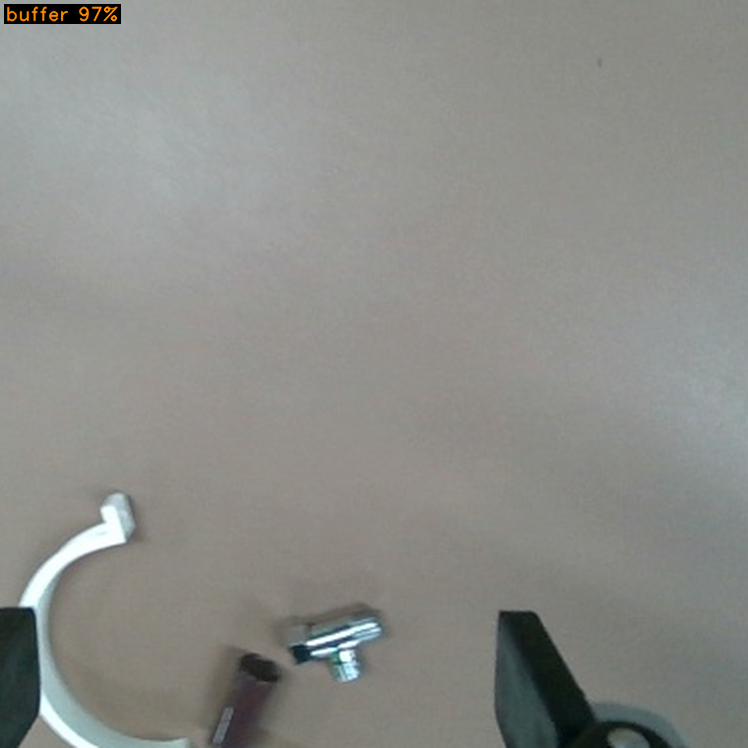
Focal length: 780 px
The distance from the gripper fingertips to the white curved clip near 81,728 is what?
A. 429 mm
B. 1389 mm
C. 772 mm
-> A
